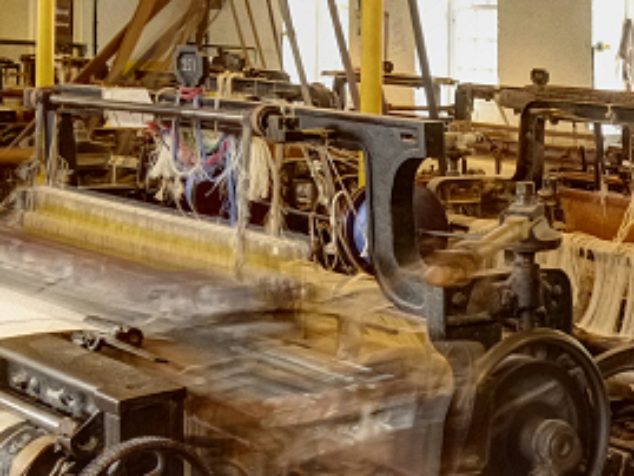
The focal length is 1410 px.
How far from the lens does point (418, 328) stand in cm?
282

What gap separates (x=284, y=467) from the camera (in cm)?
253

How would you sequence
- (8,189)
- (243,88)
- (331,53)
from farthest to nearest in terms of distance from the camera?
(331,53)
(243,88)
(8,189)

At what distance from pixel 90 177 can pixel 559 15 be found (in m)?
9.31

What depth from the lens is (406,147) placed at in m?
2.73

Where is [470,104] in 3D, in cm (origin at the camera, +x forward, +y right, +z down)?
(838, 91, -79)

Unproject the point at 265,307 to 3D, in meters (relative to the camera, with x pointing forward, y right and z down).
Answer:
(3.11, -0.11, 0.15)

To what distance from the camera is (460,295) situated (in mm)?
2737

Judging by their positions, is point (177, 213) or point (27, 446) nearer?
point (27, 446)

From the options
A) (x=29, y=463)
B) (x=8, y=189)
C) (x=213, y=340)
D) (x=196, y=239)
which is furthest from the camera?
(x=8, y=189)

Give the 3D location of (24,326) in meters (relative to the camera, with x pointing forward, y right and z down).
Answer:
(2.65, -0.54, 0.16)

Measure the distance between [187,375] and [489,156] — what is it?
5.98 meters

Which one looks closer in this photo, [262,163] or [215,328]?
[215,328]

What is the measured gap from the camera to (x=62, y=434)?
2269 mm

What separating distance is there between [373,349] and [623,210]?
11.6 feet

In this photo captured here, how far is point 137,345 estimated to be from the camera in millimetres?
2630

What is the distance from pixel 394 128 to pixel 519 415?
0.62 m

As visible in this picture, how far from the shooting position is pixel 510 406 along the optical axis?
2.74 m

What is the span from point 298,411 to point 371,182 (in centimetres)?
57

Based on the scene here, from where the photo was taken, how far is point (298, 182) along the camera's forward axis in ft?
15.9

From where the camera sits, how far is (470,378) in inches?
104

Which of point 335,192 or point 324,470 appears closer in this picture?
point 324,470

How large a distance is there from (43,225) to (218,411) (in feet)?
6.11
